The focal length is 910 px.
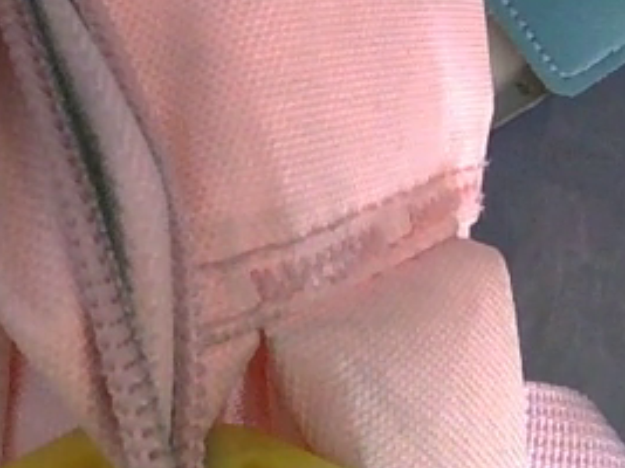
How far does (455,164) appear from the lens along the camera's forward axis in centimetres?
10.7

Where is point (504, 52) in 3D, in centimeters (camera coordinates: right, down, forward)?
(4.2, -4.1, 21.1)

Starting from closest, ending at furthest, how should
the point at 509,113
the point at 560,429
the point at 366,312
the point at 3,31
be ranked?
the point at 3,31 < the point at 366,312 < the point at 560,429 < the point at 509,113

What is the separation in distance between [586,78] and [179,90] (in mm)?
146

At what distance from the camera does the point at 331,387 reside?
0.088m

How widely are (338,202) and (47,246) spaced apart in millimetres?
30

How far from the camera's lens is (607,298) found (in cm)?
20.8

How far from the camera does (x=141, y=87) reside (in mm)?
73

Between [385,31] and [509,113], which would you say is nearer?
[385,31]

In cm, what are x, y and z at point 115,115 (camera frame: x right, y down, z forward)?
(-1.5, -0.9, 7.0)

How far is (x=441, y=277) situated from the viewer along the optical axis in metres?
0.102

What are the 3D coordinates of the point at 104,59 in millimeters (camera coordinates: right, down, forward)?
(-16, -14, 70)

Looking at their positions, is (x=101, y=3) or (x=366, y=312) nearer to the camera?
(x=101, y=3)

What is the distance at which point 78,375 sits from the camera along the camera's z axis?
7.1 cm

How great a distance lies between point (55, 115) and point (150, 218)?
0.011m

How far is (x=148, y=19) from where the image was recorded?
7.5 centimetres

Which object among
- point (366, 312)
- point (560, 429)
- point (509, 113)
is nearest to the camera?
point (366, 312)

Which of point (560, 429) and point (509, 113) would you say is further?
point (509, 113)

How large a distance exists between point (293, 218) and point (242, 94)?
13 mm

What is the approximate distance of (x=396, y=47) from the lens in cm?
9.6

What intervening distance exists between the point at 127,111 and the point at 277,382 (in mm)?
32

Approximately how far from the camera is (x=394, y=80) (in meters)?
0.096

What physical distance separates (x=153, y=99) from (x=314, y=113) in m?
0.018
